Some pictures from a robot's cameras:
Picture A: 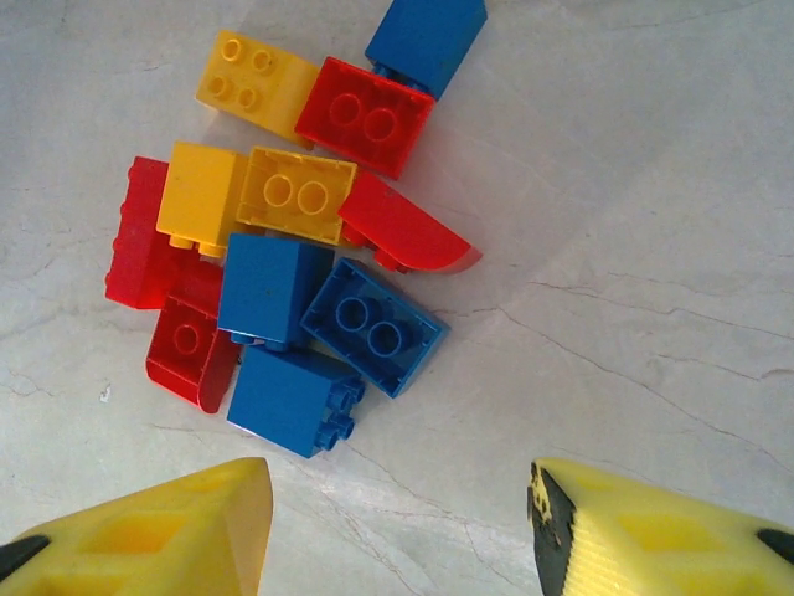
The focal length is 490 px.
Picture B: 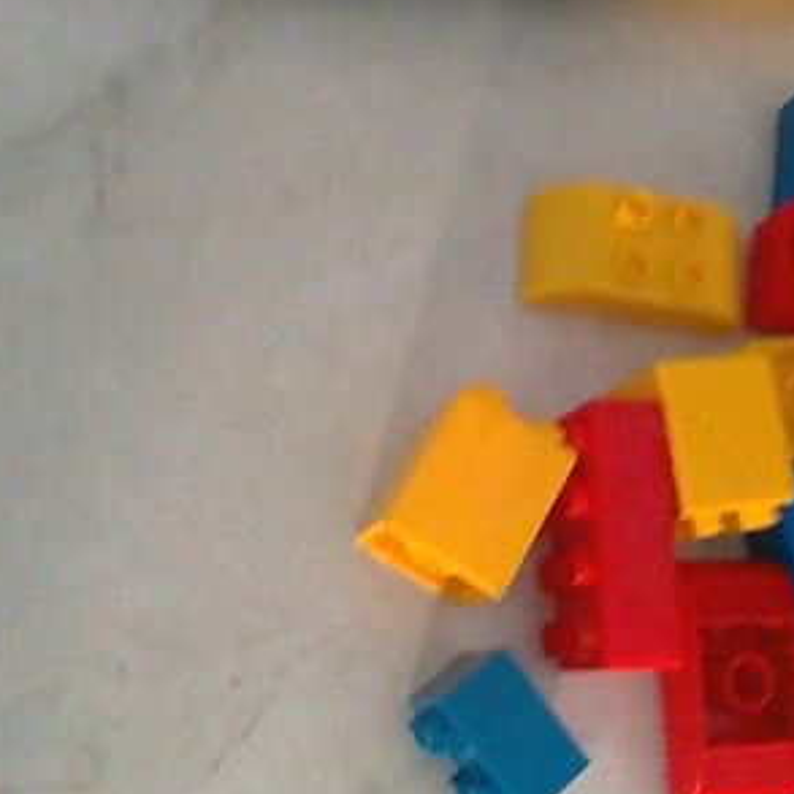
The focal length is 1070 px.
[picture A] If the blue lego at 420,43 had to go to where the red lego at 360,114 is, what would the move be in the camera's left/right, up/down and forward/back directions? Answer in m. 0.023 left, 0.027 down, 0.001 forward
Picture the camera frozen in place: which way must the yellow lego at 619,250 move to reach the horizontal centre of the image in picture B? left
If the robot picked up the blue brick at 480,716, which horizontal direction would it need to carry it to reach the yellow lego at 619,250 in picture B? right
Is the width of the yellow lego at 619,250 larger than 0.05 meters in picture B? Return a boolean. False
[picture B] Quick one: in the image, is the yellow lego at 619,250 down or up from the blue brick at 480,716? up
